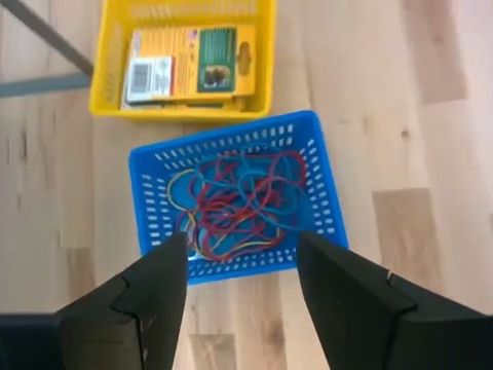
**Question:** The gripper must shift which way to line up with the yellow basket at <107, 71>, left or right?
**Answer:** left

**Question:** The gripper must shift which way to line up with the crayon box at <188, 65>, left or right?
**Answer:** left

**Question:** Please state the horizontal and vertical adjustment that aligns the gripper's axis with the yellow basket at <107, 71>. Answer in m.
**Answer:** left by 0.108 m; up by 0.052 m

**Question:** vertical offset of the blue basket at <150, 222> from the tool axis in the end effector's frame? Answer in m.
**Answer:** down by 0.065 m

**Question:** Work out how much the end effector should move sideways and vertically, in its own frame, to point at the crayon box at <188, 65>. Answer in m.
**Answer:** left by 0.036 m; up by 0.057 m

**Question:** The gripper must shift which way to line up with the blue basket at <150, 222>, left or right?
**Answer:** left

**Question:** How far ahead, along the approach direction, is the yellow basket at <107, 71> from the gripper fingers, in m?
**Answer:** ~0.216 m

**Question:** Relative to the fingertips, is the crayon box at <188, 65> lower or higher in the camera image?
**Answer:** higher

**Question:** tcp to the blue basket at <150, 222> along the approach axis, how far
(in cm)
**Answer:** ~15.2 cm

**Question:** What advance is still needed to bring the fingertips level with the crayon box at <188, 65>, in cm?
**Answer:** ~22.1 cm

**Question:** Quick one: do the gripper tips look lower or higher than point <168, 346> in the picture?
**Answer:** higher

